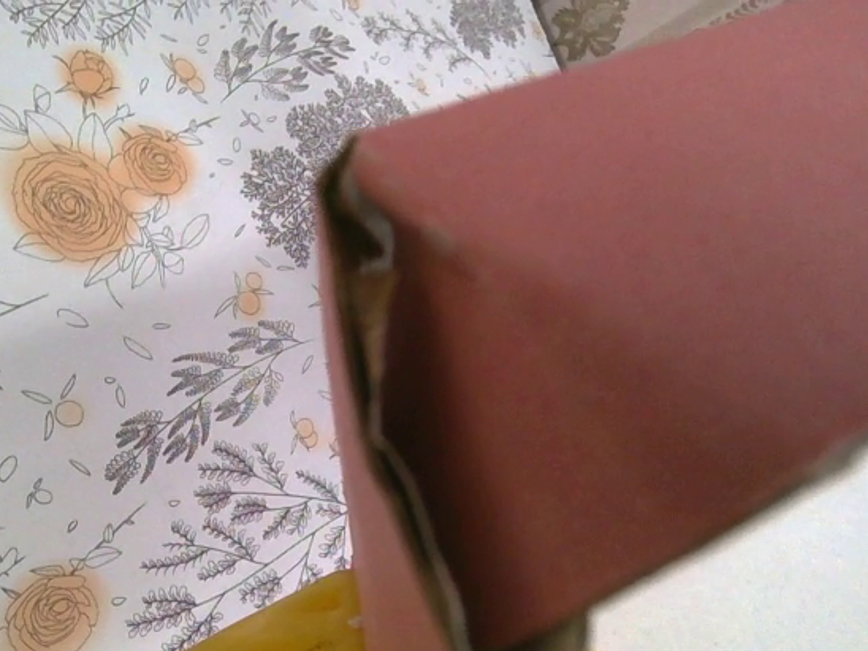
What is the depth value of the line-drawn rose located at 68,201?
22.4 cm.

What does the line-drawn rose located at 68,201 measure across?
3.8 cm.

